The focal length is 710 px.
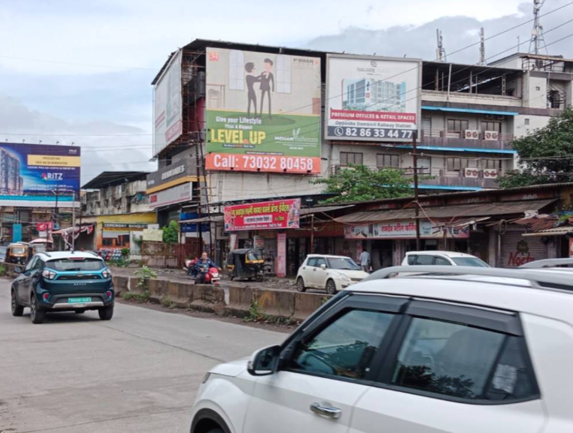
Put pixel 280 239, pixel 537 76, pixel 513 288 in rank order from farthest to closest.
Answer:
1. pixel 537 76
2. pixel 280 239
3. pixel 513 288

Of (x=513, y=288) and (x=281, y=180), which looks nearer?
(x=513, y=288)

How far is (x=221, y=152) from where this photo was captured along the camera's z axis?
58.9 metres

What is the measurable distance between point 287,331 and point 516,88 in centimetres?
5984

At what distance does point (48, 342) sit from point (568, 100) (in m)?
65.0

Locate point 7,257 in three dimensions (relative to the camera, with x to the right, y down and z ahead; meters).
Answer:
(-20.93, 3.11, 53.05)

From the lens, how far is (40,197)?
6609 cm

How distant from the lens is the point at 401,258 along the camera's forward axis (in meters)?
37.3

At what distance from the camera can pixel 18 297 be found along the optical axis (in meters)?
18.2

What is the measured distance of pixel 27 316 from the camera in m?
18.6

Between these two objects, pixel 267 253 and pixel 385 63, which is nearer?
pixel 267 253

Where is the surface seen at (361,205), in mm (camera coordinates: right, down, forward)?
(4349, -642, 40999)

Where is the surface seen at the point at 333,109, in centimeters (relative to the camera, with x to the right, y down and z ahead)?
(400, -915, 6041)

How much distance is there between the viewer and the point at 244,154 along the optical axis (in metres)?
59.5

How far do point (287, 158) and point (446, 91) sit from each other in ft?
64.7

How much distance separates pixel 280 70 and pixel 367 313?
58735 millimetres

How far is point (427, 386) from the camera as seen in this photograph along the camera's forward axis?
2.99m

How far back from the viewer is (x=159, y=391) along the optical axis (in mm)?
8657

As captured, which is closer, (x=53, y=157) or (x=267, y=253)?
(x=267, y=253)

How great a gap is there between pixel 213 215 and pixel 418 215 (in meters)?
23.0

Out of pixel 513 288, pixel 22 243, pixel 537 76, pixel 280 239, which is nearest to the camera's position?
pixel 513 288

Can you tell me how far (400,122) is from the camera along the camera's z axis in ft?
204

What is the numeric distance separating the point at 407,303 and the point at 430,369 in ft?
1.09
